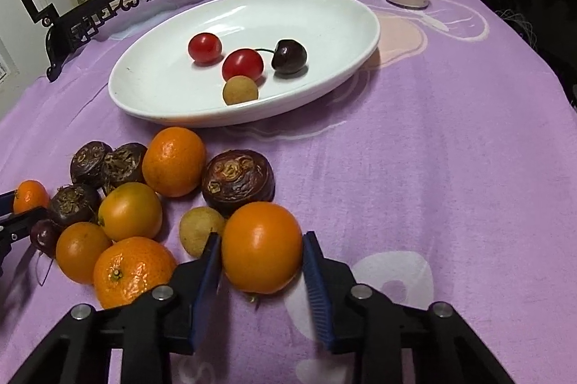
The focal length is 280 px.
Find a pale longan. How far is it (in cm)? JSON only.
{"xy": [201, 226], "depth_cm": 12.7}
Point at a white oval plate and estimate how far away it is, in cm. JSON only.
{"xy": [324, 11], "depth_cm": 26.5}
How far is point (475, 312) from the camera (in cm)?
8.6
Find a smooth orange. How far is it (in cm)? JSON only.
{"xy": [261, 246], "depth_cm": 10.5}
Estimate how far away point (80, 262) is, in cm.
11.5
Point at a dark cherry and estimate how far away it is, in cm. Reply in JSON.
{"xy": [289, 56], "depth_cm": 19.7}
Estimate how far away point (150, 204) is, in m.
0.138
